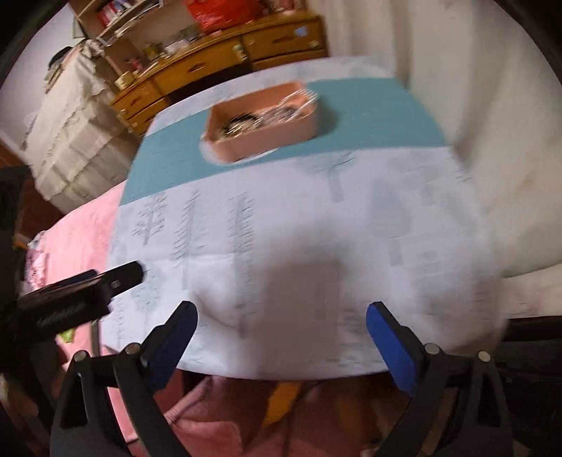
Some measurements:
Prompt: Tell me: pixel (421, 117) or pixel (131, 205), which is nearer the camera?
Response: Pixel (421, 117).

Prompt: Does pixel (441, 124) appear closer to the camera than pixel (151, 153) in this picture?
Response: Yes.

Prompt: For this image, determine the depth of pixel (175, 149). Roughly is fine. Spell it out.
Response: Thirty-nine centimetres.

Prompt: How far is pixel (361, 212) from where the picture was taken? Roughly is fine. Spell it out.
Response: Twenty-four centimetres.

